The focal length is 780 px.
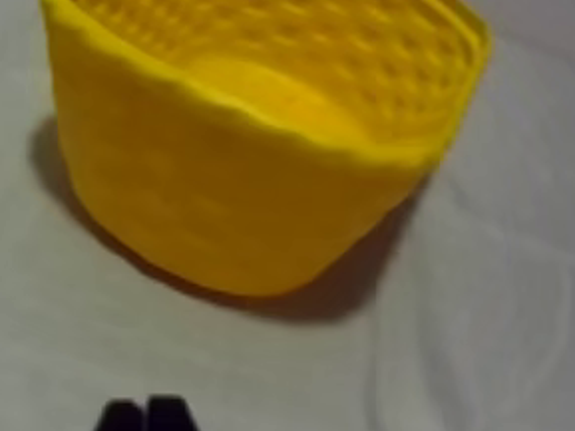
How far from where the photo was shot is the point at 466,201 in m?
0.462

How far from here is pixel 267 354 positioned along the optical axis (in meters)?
0.335

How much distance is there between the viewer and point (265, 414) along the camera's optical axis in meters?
0.312

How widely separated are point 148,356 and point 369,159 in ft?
0.403

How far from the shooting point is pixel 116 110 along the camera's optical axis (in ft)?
0.956

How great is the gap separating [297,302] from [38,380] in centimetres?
12.9

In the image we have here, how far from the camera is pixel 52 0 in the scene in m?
0.292

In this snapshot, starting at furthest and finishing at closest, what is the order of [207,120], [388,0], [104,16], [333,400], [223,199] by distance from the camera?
[388,0] > [104,16] > [333,400] > [223,199] > [207,120]

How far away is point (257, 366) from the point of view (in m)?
0.328

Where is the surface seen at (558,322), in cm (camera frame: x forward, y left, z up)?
(41.0, -15.2, -5.8)

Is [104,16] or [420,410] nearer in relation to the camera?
[420,410]

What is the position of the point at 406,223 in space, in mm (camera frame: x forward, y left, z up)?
(430, -67, -4)

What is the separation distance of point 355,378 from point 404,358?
31 millimetres

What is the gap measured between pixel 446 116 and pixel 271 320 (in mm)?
121

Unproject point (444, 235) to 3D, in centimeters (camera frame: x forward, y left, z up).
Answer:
(43.2, -8.9, -1.1)

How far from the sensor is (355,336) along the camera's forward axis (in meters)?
0.358

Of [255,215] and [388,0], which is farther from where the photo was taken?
[388,0]

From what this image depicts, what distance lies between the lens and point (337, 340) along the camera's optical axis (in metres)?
0.353

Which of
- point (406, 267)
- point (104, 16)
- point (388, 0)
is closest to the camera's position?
point (104, 16)

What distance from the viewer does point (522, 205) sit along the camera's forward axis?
0.479 metres

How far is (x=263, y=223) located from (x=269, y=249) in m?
0.017

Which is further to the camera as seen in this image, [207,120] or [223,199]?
[223,199]

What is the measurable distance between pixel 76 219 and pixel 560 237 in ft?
0.967
